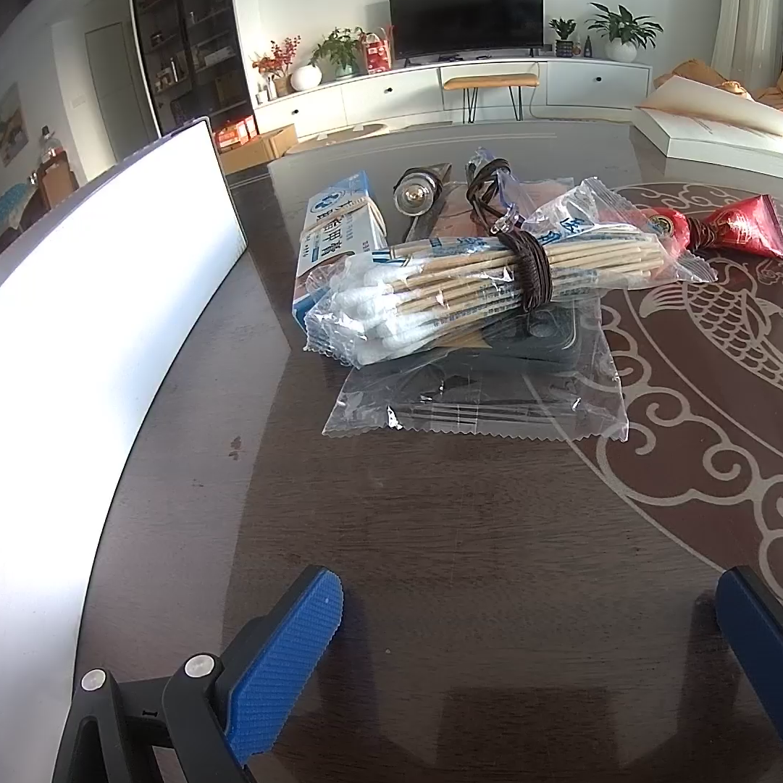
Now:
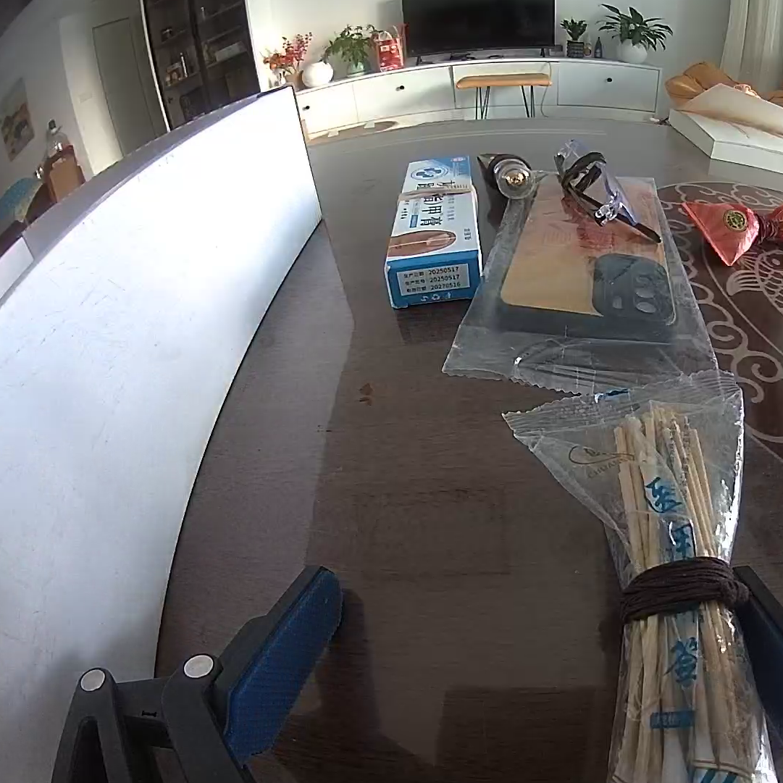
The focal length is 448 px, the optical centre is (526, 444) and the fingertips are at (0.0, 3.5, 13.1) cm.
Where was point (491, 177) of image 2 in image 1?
[399, 197]
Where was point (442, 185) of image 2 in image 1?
[339, 209]
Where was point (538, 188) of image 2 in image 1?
[445, 203]
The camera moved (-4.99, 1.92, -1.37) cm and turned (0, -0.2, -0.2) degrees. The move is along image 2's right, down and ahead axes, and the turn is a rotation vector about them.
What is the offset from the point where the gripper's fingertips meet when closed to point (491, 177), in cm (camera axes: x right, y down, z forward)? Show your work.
Same point in image 1: (399, 197)
Lens distortion: too large to triangulate
Depth ~ 23.0 cm
Right of the camera ~ -2.1 cm
Down from the camera ~ -15.7 cm
From the fingertips = (right, down, depth) - fingertips = (-2.1, -15.7, 23.0) - (0.0, 3.5, 13.1) = (-2.1, -19.2, 9.9) cm
Between the fingers? no
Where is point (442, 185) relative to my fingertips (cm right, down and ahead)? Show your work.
Same point in image 1: (339, 209)
Lens distortion: too large to triangulate
Depth ~ 21.8 cm
Right of the camera ~ -4.8 cm
Down from the camera ~ -14.5 cm
From the fingertips = (right, down, depth) - fingertips = (-4.8, -14.5, 21.8) - (0.0, 3.5, 13.1) = (-4.8, -18.0, 8.7) cm
Between the fingers? no
